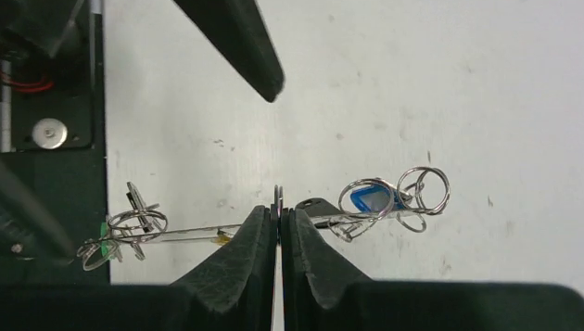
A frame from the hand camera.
Give me the range from the camera to pixel (376, 224). I need it in cm. 44 centimeters.
distance camera pixel (458, 192)
I need it in cm. 47 centimeters.
What's the depth of pixel (525, 189) in this frame, in cm? 49 centimeters.
i need the depth for pixel (170, 187)
I need it in cm. 40 centimeters.
What's the distance between pixel (119, 128) and pixel (458, 192), in cm? 38 centimeters.
Which is nearest the camera out of pixel (119, 128) and pixel (370, 31)? Pixel (119, 128).
Please determine how far apart pixel (370, 31) and pixel (170, 187) are. I need it in cm. 28 centimeters.
Give me the range from the camera to pixel (446, 273). I need it in cm. 45 centimeters.
